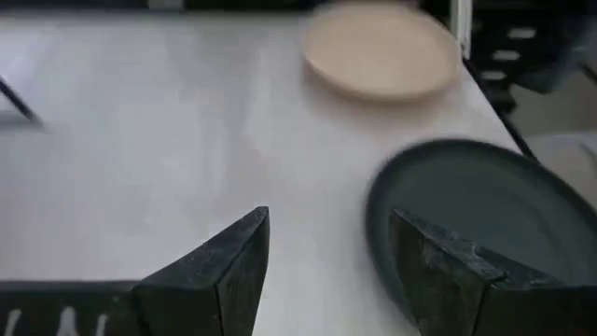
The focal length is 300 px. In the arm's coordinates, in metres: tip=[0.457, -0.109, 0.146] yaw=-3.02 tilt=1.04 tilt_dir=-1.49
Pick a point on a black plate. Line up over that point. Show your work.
Black plate: at (461, 182)
Spot straight below the gripper: (304, 321)
Offset right in the image ≈ 0.149 m
Offset up in the image ≈ 0.117 m
Image right, in the arm's axes = (cos(yaw), sin(yaw)) = (cos(-3.02), sin(-3.02)) = (-0.993, -0.121)
Image up, in the arm's axes = (-sin(yaw), cos(yaw)) = (0.121, -0.993)
Move = offset right × image right + offset up × image up = 0.149 × (-0.993, -0.121) + 0.117 × (0.121, -0.993) = (-0.134, -0.134) m
Target = tip + move = (0.457, -0.109) + (-0.134, -0.134) = (0.323, -0.243) m
Length of the move = √((-0.134)² + (-0.134)²) = 0.190 m
Lined up before moving (within 0.02 m)? 0.190 ≥ 0.02, so no
